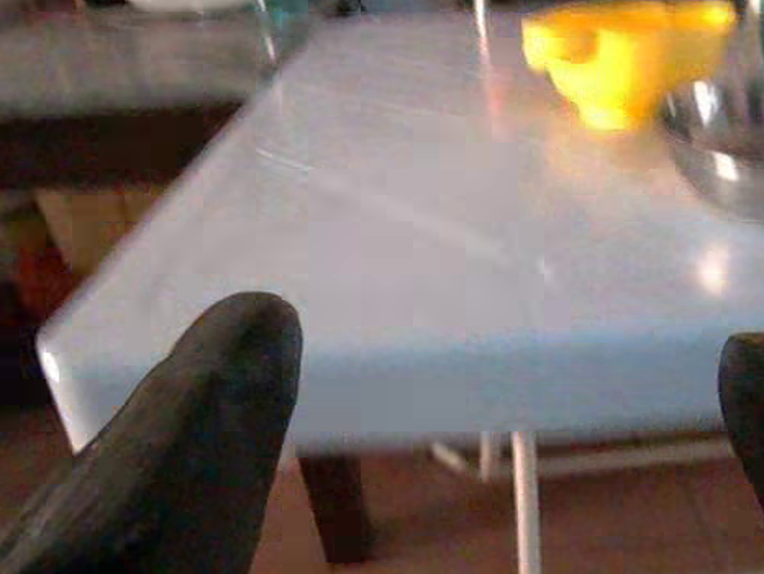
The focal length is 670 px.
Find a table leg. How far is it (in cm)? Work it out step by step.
Position in the image: (331, 476)
Edge pixels: (314, 513), (364, 504)
Size in pixels = √((364 - 314)² + (513 - 504)²) = 51 px
True size ≈ 7.0 cm
Depth = focal length × true size / size in pixels = 670 × 7.0 / 51 = 92.0 cm
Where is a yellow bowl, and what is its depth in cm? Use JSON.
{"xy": [613, 54], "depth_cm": 36.3}
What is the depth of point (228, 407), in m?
0.074
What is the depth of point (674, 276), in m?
0.244
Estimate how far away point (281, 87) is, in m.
0.544
